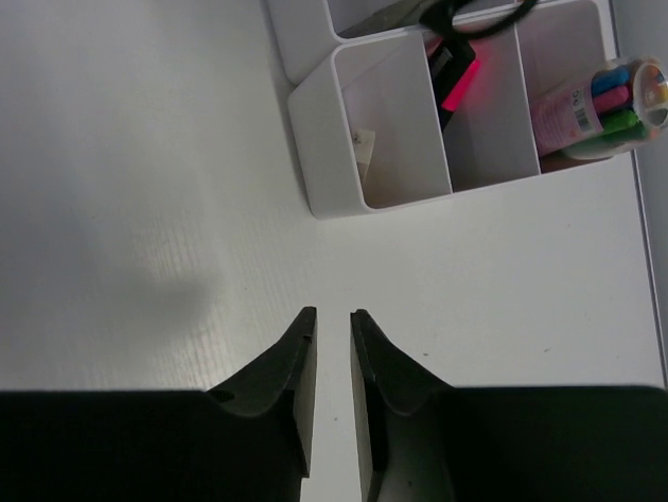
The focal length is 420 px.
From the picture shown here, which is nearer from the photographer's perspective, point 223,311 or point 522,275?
point 223,311

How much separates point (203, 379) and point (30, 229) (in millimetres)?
127

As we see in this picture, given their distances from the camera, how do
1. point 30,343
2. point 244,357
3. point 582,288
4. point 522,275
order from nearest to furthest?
point 30,343
point 244,357
point 522,275
point 582,288

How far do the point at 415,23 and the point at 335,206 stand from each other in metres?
0.114

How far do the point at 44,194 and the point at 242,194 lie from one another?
0.108 metres

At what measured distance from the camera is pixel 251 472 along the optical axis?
0.168 feet

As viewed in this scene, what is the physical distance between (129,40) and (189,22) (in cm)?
3.8

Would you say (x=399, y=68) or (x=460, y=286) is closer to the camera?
(x=399, y=68)

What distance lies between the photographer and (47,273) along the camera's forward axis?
223mm

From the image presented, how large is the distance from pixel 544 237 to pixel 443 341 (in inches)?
6.51

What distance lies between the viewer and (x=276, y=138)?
0.287 meters

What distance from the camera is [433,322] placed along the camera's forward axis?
0.350 metres

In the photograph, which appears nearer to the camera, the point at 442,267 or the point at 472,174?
the point at 472,174

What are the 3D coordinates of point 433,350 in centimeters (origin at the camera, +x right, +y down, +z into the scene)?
(8.4, 8.4, 35.0)

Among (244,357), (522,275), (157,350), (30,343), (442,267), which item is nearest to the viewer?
(30,343)

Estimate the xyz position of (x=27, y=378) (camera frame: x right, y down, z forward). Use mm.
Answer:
(-161, 67, 218)

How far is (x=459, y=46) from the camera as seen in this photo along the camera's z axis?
0.233 metres

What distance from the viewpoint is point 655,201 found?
54.3cm

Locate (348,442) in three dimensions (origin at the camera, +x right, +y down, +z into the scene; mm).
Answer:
(11, 143, 310)

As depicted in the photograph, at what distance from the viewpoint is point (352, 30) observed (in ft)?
0.935

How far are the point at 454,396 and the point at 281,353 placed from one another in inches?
2.74

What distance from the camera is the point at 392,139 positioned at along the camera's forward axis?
10.75 inches

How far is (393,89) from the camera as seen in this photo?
26.0cm
